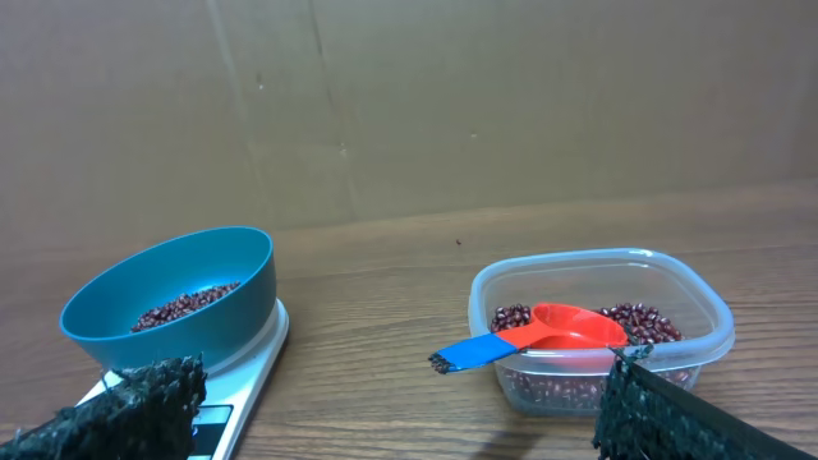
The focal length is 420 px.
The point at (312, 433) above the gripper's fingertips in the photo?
No.
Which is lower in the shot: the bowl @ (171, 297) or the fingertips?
The fingertips.
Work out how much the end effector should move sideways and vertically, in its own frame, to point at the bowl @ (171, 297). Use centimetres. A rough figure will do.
left: 24; down: 16
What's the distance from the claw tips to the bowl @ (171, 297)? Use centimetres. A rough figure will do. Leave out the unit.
40
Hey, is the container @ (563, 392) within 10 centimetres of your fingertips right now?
No.
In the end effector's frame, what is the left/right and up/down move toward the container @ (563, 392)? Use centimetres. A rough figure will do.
right: 10; down: 13
